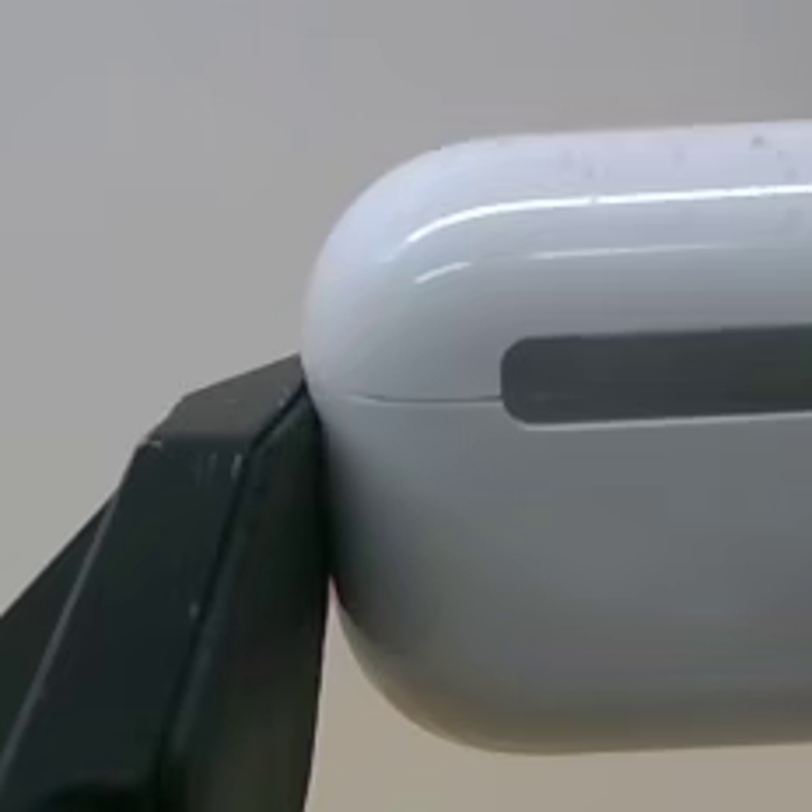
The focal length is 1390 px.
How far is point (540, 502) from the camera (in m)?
0.09
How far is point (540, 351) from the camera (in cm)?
8.4
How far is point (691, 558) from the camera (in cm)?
8.7
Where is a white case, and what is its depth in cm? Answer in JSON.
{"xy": [698, 407], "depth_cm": 8.5}
